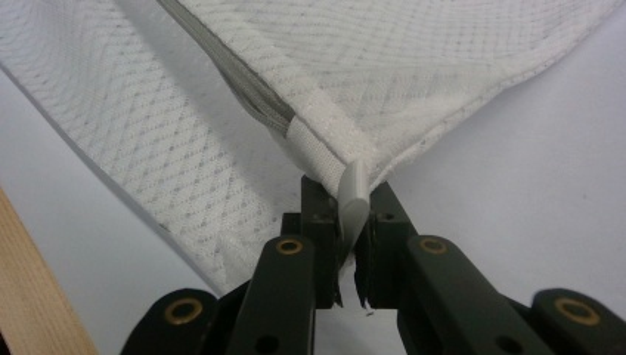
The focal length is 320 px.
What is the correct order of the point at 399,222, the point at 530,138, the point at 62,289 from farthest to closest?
the point at 530,138 > the point at 62,289 > the point at 399,222

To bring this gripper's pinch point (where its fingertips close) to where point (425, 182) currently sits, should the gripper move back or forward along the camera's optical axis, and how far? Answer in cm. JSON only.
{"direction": "forward", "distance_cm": 2.8}

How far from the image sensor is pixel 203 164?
13.6cm

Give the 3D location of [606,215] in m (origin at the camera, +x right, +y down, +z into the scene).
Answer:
(0.123, 0.016, 0.134)

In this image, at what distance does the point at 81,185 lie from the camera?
135mm

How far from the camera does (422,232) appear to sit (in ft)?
0.435

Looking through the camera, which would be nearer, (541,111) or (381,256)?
(381,256)

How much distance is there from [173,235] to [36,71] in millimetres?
129

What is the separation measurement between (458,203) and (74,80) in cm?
19.6

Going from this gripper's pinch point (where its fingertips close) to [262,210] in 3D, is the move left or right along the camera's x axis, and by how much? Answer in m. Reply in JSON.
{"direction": "left", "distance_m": 0.029}

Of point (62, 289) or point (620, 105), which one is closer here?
point (62, 289)

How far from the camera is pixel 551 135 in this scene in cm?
14.8

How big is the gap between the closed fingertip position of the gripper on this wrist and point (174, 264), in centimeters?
6.6

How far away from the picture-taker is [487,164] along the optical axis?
0.143m

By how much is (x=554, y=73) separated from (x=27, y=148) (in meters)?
0.259

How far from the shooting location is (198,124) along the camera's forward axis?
0.146 metres

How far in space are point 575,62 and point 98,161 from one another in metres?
0.235

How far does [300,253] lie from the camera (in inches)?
2.67

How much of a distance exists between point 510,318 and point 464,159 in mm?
107

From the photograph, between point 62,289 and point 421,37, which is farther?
point 421,37

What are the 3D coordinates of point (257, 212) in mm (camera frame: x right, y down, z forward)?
(-22, 14, 129)

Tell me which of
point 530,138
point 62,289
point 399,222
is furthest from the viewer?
point 530,138

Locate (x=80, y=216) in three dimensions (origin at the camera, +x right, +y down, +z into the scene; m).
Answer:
(-0.099, 0.017, 0.136)

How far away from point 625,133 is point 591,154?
0.070 feet

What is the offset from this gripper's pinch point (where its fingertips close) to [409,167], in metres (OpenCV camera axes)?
(0.035, -0.011, 0.031)

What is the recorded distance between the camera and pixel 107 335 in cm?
11.9

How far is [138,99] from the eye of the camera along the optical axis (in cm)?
15.3
